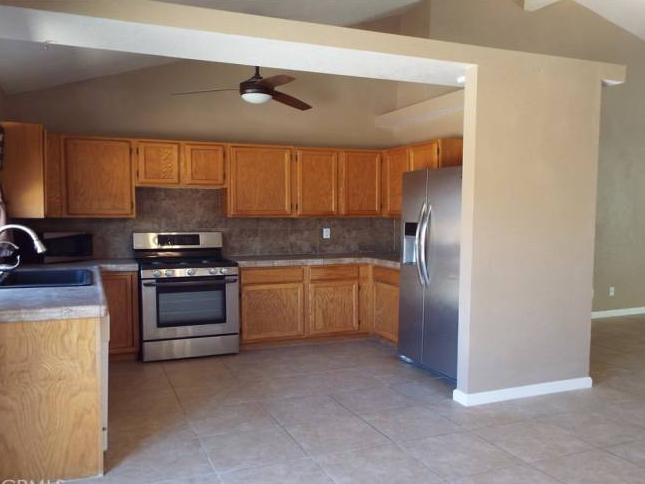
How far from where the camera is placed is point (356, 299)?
5.68 meters

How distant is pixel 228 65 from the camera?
5658mm

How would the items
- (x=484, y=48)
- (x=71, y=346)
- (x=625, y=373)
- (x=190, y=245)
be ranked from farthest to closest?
(x=190, y=245)
(x=625, y=373)
(x=484, y=48)
(x=71, y=346)

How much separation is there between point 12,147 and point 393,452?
3.54 meters

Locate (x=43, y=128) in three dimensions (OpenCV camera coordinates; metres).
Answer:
(-2.27, -0.92, 4.56)

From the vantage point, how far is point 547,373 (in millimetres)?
4091

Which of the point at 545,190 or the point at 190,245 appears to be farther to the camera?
the point at 190,245

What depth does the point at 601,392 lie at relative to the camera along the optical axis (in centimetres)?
411

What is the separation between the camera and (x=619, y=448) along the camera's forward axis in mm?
3138

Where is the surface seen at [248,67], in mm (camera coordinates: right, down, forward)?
(-750, -1770, 5676)

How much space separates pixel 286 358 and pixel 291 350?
29cm

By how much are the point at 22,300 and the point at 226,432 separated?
1.36 meters

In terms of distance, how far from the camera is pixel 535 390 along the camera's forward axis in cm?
404

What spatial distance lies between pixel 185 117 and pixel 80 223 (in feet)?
4.71

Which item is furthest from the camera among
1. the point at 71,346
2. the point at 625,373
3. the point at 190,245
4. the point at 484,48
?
the point at 190,245

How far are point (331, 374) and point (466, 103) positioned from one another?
234 cm

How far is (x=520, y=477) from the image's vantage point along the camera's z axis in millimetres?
2784

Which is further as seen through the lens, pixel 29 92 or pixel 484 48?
pixel 29 92

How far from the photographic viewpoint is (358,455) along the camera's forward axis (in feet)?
9.95

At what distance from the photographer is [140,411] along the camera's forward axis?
12.0 feet

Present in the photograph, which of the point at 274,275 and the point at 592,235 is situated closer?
the point at 592,235

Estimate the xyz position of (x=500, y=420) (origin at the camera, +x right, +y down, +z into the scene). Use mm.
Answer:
(1139, 1141, 3551)

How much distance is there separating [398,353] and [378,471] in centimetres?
224
